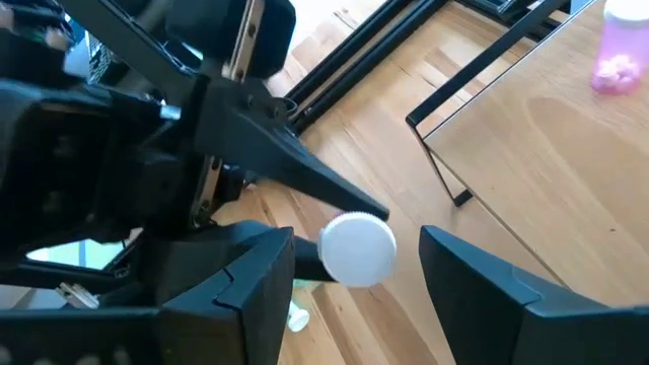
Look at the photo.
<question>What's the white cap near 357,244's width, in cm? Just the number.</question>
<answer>2.8</answer>
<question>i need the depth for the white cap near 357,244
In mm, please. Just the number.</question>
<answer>121</answer>
